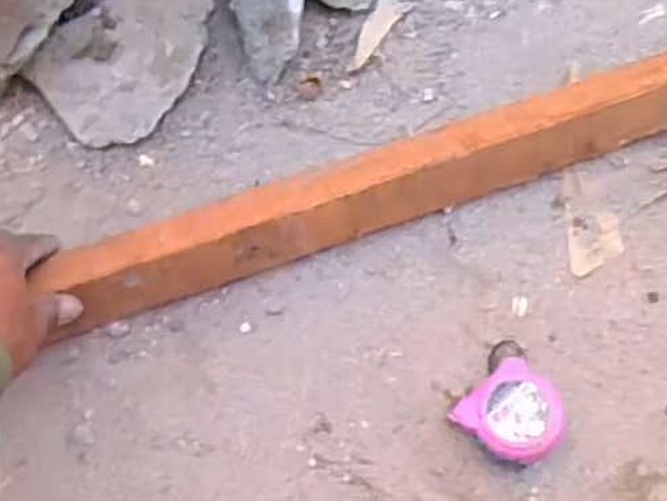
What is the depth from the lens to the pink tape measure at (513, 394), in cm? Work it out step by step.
Edge pixels: (482, 379), (559, 439)
Physical span parallel to the image plane ~ 7.1 cm
Span in the image = sqrt((559 - 482)**2 + (439 - 379)**2) = 98 px
Focal length ~ 780 px
Distance = focal length * physical span / span in the image = 780 * 7.1 / 98 = 56.5 cm
